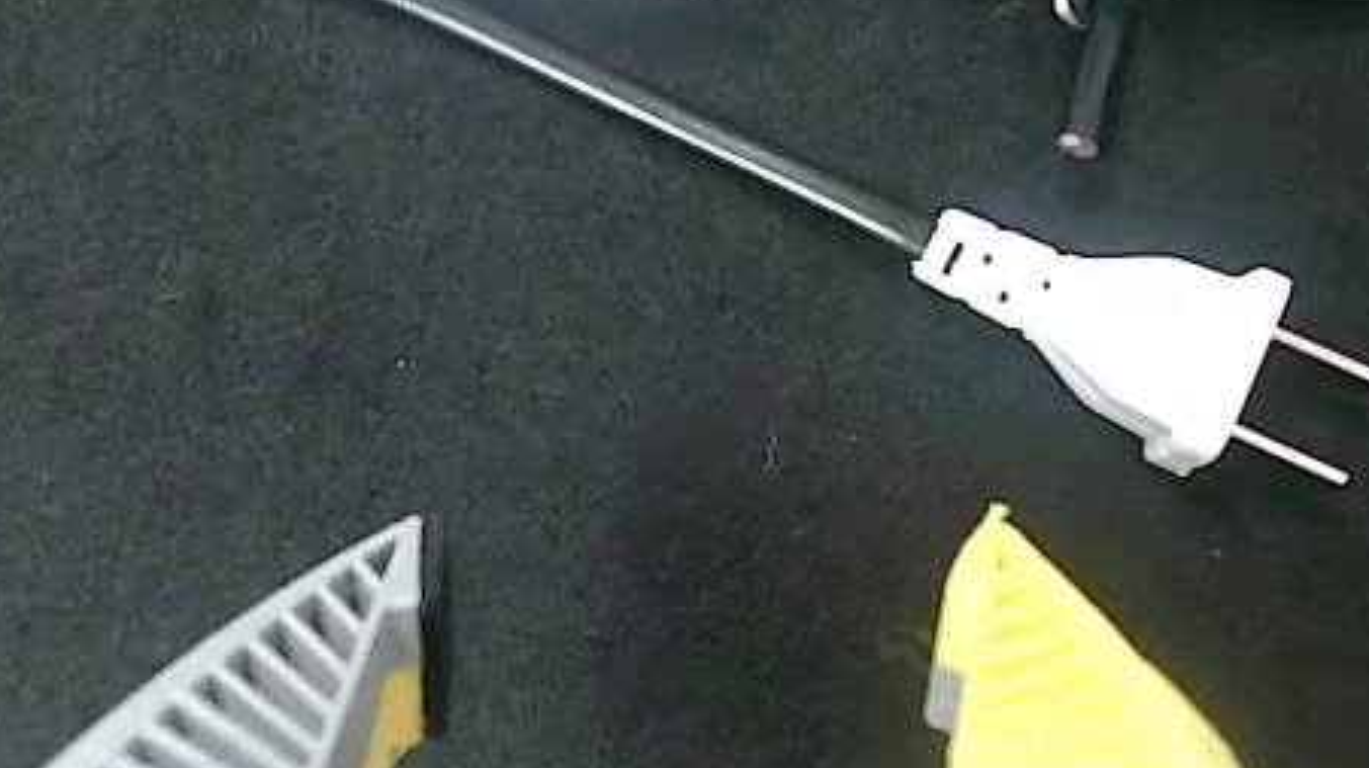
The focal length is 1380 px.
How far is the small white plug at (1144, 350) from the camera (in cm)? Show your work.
Physical span ≈ 2.0 cm
Edge pixels: (1130, 428), (1162, 258)
Span in the image = sqrt((1162 - 1130)^2 + (428 - 258)^2) = 173 px
Distance = focal length * physical span / span in the image = 1380 * 2.0 / 173 = 16.0 cm
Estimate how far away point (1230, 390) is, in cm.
15.4
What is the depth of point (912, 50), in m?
0.177
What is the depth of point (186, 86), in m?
0.182
